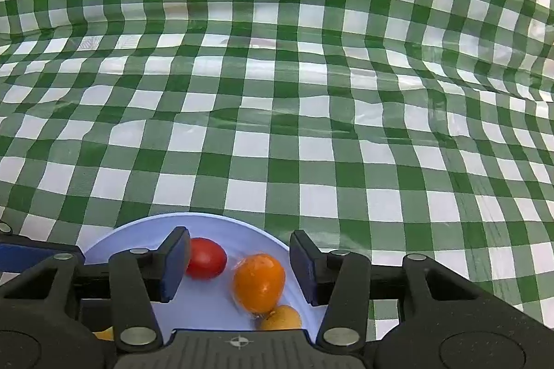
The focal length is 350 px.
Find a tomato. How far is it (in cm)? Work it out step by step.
Location: (209, 259)
Opposite edges: (204, 279), (210, 240)
Span in the image = sqrt((210 - 204)^2 + (279 - 240)^2) = 39 px
Physical span: about 2.8 cm
Distance from the camera = focal length * physical span / span in the image = 350 * 2.8 / 39 = 25.1 cm
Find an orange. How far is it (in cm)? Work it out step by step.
Location: (260, 273)
Opposite edges: (233, 278), (283, 288)
Span in the image = sqrt((283 - 233)^2 + (288 - 278)^2) = 51 px
Physical span: about 3.4 cm
Distance from the camera = focal length * physical span / span in the image = 350 * 3.4 / 51 = 23.3 cm
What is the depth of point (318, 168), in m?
0.31
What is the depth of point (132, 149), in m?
0.32
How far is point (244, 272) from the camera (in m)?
0.22
